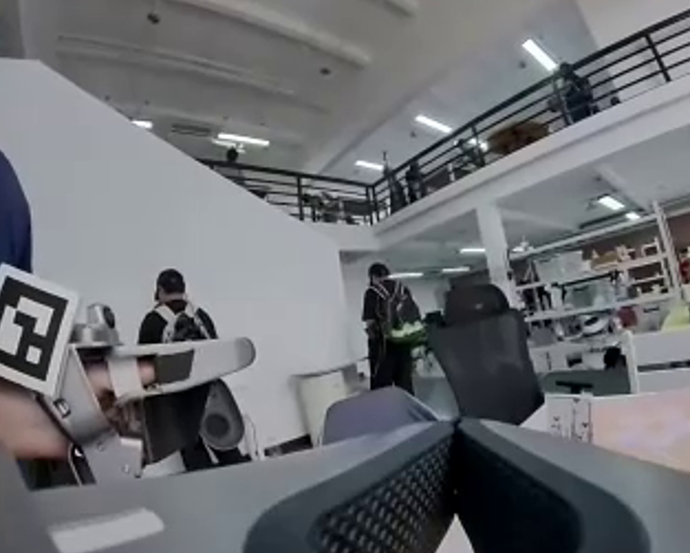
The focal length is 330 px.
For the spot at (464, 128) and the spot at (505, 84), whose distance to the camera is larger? The spot at (505, 84)
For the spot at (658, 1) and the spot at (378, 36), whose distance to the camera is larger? The spot at (378, 36)
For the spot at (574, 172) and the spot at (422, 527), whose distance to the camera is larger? The spot at (574, 172)
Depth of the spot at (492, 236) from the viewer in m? 3.97 m
